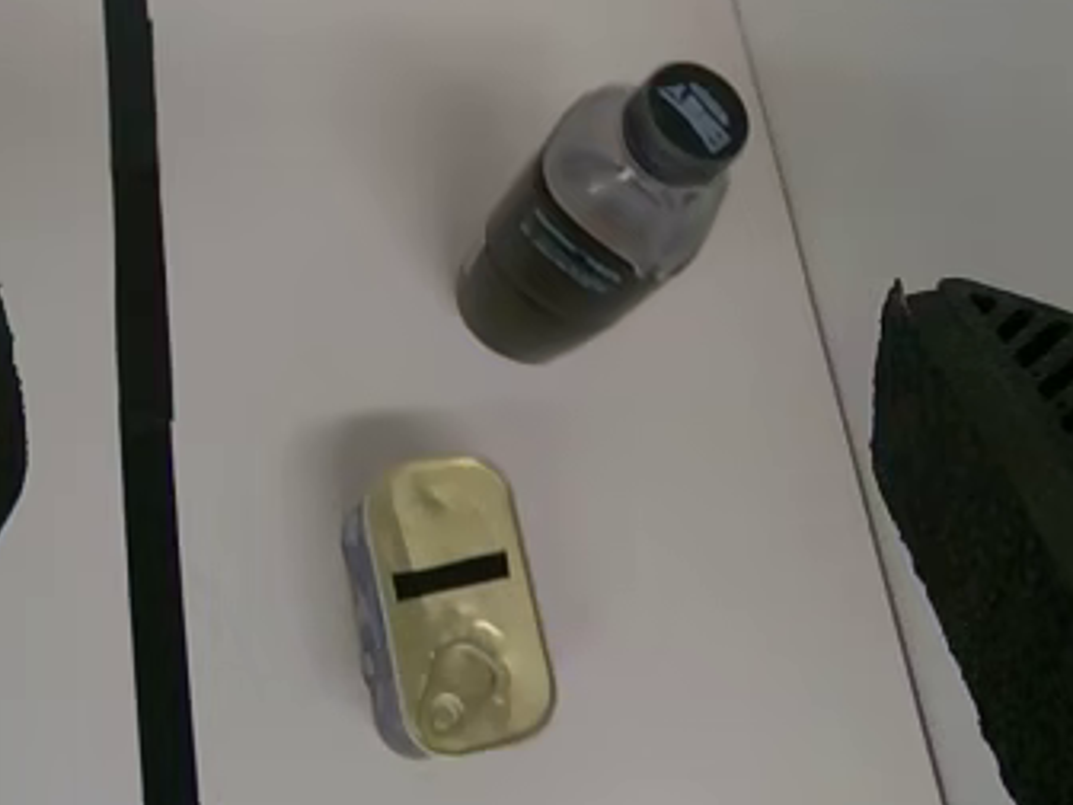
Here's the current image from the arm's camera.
Would a ruler show the tin seen at (455, 608) as wider than 3.3 cm?
=> Yes
real length of the tin seen at (455, 608) (cm)?
=> 10.0 cm
Give me the depth of the tin seen at (455, 608). Give it in cm.
=> 43.7 cm
